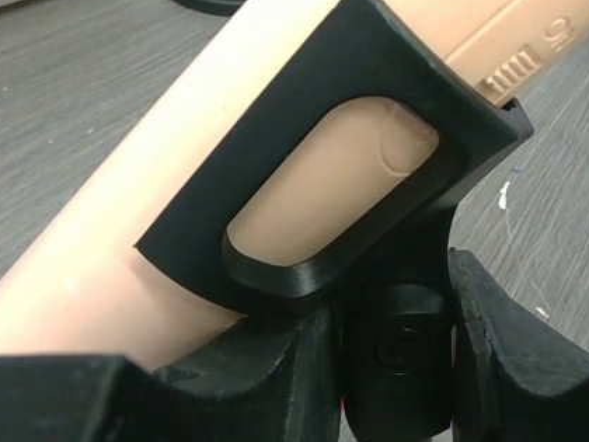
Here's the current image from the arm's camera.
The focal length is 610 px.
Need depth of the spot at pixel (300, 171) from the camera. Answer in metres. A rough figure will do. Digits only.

0.08

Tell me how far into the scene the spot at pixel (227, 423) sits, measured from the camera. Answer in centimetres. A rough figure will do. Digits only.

5

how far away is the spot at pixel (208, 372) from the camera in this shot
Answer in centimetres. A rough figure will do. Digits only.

8

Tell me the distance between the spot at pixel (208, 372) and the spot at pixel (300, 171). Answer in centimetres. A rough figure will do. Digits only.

3

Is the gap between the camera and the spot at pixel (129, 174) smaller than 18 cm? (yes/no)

Yes.

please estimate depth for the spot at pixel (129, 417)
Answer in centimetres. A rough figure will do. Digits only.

4

